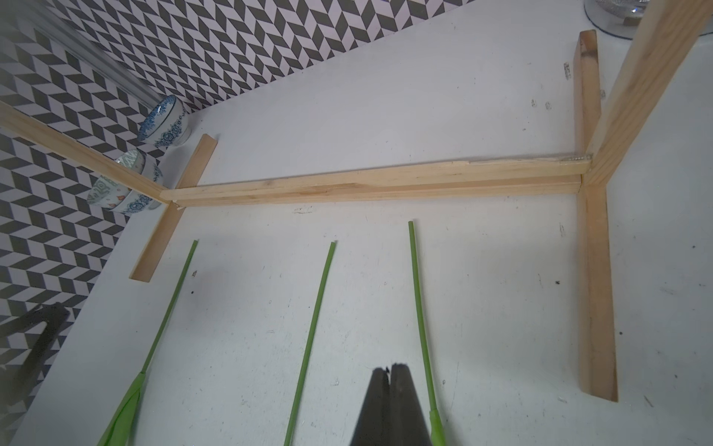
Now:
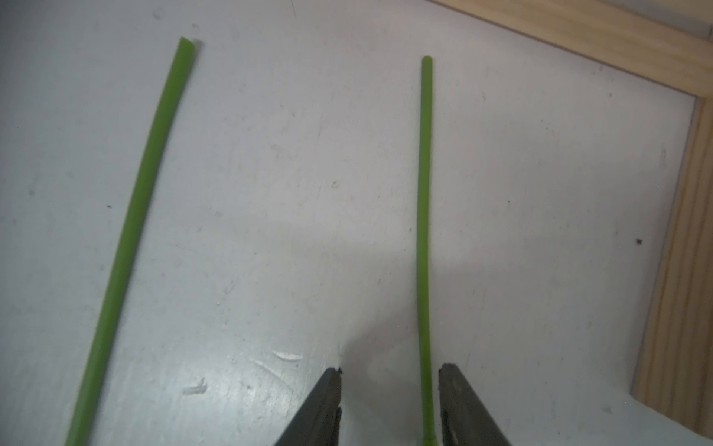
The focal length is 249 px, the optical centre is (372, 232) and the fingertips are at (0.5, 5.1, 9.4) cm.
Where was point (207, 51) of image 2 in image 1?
[339, 243]
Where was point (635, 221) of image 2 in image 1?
[551, 271]
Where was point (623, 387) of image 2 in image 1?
[572, 382]
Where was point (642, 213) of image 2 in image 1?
[554, 265]
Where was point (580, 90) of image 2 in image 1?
[499, 210]
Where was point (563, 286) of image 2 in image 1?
[508, 318]
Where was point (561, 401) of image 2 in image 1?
[522, 392]
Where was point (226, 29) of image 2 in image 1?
[344, 232]
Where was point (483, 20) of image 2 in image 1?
[441, 196]
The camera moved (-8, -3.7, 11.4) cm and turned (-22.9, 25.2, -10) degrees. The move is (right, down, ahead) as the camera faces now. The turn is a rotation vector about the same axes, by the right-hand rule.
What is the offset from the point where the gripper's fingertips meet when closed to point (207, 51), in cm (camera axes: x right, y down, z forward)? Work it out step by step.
Same point in image 1: (339, 243)
Lens distortion: small, but non-square pixels can throw off triangulation
Estimated depth ≈ 10.8 cm
Right of the camera ≈ -7.2 cm
Down from the camera ≈ -7.3 cm
Offset = (right, down, depth) - fingertips = (-7.2, -7.3, 10.8) - (0.5, 5.1, 9.4) = (-7.7, -12.4, 1.4) cm
If I closed now, would that point be between the fingertips? no
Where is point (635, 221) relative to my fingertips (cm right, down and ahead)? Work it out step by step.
Same point in image 1: (551, 271)
Lens distortion: small
Without the rotation = (551, 271) rotated by (22.9, -25.2, 10) degrees = (418, 188)
Shift in x = 418 - 635 = -217 px
Pixels from centre = 418 - 372 = 46 px
Depth = (focal length · move right - pixels from centre · move ahead) / shift = (249 · (-8) - 46 · 11.4) / (-217) = (-1992 - 524.4) / (-217) = -2516.4 / (-217) = 11.6 cm
Right of the camera = (x - centre x) · depth / focal length = (635 - 372) · 11.6 / 249 = 12.3 cm
Down from the camera = (y - centre y) · depth / focal length = (221 - 232) · 11.6 / 249 = -0.5 cm
Offset = (right, down, depth) - fingertips = (12.3, -0.5, 11.6) - (0.5, 5.1, 9.4) = (11.8, -5.6, 2.2) cm
If I closed now, would that point be between the fingertips? no
